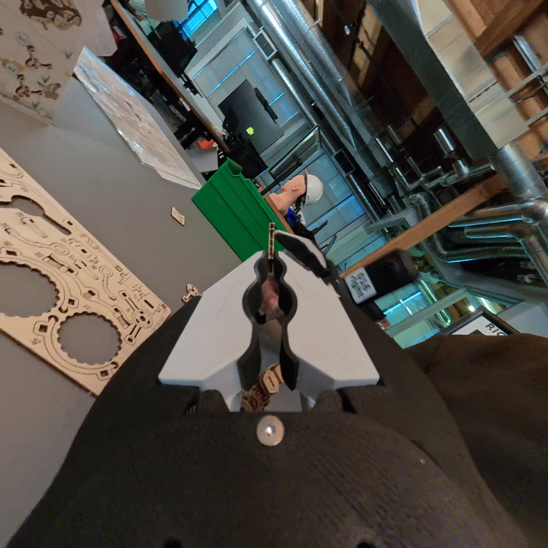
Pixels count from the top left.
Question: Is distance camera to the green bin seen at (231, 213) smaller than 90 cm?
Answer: yes

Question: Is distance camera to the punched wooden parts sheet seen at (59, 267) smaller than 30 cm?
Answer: yes

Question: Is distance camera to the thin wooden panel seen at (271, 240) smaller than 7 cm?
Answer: no

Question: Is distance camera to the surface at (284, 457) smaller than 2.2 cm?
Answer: no

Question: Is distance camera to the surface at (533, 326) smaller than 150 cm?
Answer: no

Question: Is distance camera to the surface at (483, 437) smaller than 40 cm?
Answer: yes

